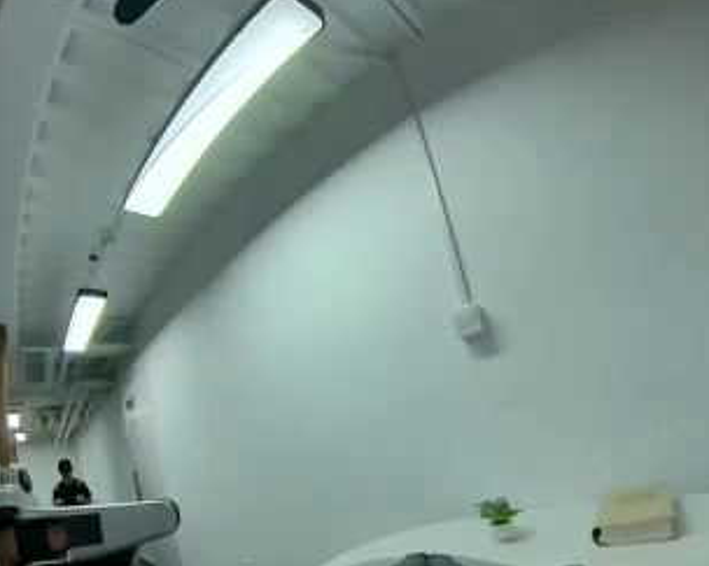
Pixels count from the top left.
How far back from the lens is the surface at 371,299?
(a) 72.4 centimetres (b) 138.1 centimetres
b

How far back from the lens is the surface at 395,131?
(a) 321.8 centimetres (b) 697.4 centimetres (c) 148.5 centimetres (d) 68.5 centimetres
c

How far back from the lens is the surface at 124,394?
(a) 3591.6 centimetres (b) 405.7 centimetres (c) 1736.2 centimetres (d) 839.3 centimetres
b

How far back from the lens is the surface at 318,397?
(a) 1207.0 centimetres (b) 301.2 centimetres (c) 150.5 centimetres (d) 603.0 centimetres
c

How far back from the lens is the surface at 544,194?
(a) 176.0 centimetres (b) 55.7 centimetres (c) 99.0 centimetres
c

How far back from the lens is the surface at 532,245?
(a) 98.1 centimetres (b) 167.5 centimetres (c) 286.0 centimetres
a

